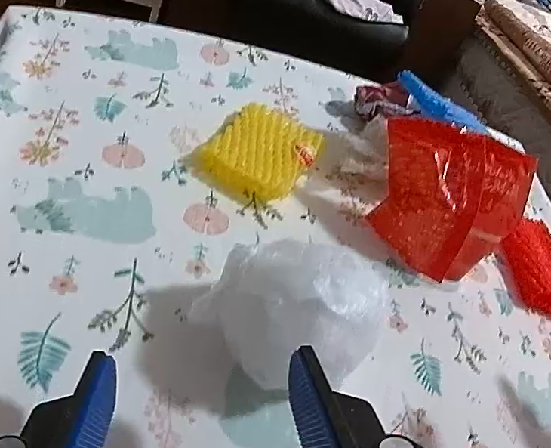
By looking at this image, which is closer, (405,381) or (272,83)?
(405,381)

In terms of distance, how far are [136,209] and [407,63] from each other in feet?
4.44

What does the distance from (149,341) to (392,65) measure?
139.0 centimetres

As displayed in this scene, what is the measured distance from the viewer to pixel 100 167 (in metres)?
0.23

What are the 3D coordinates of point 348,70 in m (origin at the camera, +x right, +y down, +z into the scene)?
(0.239, -0.480, 1.403)

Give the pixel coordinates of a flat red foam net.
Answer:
(540, 268)

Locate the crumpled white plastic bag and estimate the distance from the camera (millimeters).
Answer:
(299, 302), 148 millimeters

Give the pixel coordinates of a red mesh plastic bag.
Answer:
(450,196)

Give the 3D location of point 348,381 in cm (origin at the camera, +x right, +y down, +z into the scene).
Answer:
(3.3, 6.8, 19.3)

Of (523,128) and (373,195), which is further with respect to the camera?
(523,128)

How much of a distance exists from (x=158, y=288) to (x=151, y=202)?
52mm

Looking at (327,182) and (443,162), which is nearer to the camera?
(443,162)

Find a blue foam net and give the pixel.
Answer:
(438, 106)

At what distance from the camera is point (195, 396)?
16.2 cm

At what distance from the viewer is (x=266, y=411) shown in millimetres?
169

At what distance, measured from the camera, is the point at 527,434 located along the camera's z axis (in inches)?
8.19

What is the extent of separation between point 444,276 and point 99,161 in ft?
0.69

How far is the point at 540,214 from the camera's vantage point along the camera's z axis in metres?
0.40

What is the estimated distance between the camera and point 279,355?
151 mm

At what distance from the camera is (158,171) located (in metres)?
0.24

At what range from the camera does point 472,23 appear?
1.28 m

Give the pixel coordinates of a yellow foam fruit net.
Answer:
[257,151]
